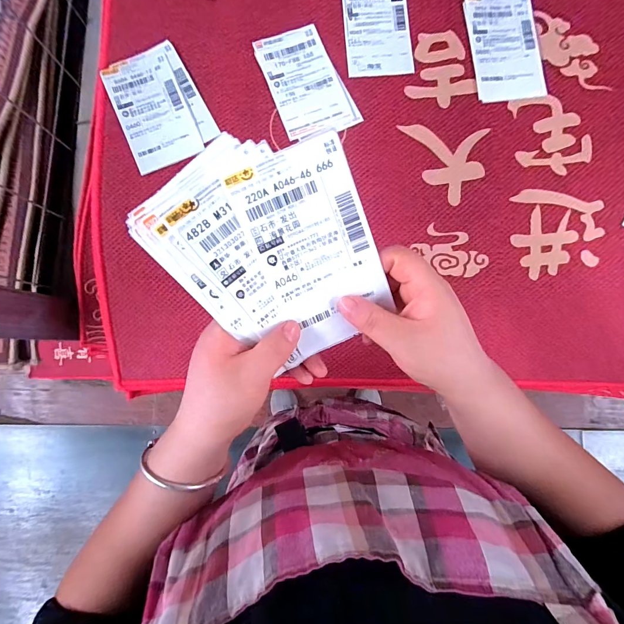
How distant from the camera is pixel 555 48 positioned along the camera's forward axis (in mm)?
403

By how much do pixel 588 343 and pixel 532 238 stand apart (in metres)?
0.14

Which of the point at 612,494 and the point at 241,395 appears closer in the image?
the point at 241,395

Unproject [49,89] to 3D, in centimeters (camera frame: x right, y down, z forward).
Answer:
(-37.0, -31.3, 47.2)

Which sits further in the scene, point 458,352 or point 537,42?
point 537,42

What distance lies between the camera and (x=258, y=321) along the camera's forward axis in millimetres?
233

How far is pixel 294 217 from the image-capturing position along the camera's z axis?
21.7 centimetres

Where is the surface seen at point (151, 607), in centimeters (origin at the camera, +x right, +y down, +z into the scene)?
(-8.7, 16.0, 18.2)

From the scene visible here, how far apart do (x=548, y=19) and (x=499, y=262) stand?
11.66 inches

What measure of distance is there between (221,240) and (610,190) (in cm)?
42.6

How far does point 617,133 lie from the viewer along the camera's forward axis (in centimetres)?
38.8

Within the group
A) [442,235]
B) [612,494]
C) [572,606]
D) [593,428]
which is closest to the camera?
[572,606]

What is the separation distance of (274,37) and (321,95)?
0.09m

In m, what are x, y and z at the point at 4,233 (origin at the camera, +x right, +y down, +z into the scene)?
(-0.416, -0.106, 0.451)

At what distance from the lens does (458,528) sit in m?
0.20

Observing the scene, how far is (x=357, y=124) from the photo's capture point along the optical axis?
386 millimetres

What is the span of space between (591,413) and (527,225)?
3.769ft

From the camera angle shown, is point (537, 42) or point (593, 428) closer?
point (537, 42)

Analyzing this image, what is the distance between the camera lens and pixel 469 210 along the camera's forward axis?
0.38 m

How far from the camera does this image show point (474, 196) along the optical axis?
37.9 centimetres

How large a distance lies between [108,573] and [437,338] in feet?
0.92

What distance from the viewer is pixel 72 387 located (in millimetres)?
1240

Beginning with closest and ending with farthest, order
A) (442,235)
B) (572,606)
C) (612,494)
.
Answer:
(572,606)
(612,494)
(442,235)
